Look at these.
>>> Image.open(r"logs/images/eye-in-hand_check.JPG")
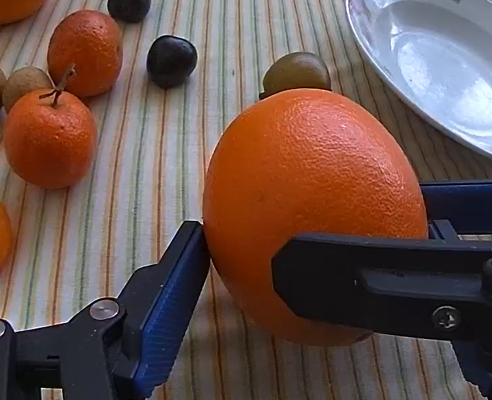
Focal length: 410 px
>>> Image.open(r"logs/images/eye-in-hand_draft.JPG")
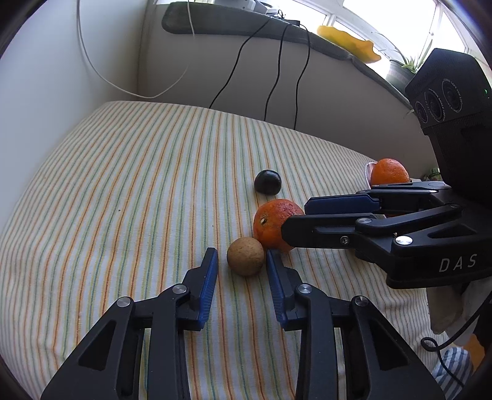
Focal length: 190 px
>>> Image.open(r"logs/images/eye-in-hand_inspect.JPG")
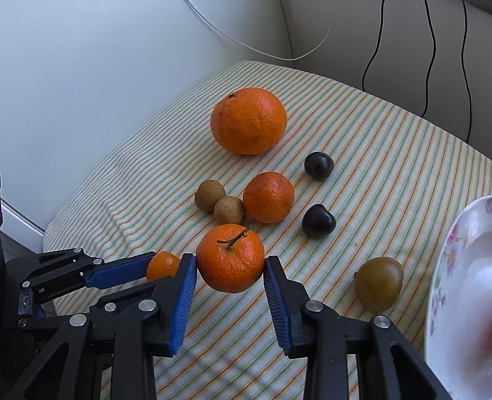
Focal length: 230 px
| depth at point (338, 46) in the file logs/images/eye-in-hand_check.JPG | 22.6cm |
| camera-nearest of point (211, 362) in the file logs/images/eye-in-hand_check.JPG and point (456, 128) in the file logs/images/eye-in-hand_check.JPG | point (211, 362) in the file logs/images/eye-in-hand_check.JPG |
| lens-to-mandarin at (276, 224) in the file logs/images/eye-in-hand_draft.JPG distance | 11.7cm |
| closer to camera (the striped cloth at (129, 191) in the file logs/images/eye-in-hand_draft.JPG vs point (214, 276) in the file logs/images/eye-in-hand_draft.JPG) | point (214, 276) in the file logs/images/eye-in-hand_draft.JPG |
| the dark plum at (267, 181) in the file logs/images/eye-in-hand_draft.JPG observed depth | 16.2cm |
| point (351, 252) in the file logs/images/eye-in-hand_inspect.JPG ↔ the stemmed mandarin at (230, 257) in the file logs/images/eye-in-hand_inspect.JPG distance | 9.3cm |
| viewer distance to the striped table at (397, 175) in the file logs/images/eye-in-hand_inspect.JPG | 17.2cm |
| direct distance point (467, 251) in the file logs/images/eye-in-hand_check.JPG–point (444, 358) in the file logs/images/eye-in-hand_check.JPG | 10.4cm |
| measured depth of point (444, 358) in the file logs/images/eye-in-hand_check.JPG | 13.9cm |
